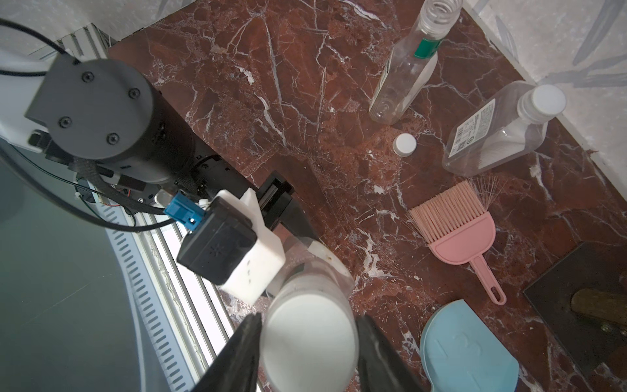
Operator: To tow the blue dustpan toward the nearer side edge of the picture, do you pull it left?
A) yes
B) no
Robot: B
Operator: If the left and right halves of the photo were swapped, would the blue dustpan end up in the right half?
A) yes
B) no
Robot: B
